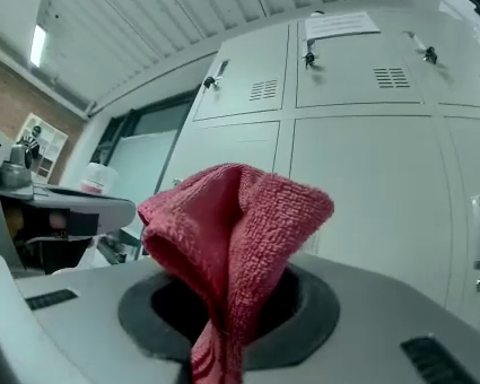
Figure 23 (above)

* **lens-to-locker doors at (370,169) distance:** 22.6 cm.
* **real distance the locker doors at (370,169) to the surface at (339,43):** 36.8 cm.
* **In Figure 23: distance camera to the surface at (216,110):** 41.8 cm.
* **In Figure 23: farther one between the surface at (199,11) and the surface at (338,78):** The surface at (199,11).
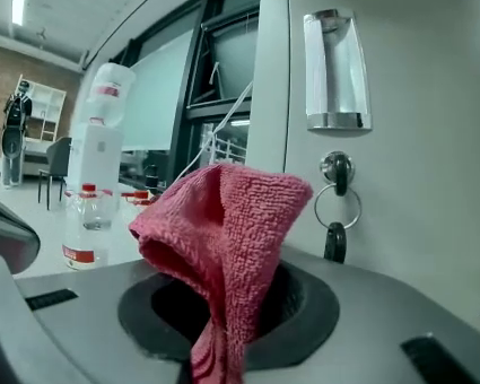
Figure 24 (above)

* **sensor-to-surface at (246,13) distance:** 82.3 cm.
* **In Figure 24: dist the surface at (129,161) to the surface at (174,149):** 106.2 cm.
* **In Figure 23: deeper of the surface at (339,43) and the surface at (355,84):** The surface at (339,43).
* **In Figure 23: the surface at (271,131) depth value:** 32.4 cm.
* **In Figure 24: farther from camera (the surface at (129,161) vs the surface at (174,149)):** The surface at (129,161).
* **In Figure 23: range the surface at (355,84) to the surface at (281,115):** 17.3 cm.
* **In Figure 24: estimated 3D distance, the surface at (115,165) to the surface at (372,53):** 129.1 cm.
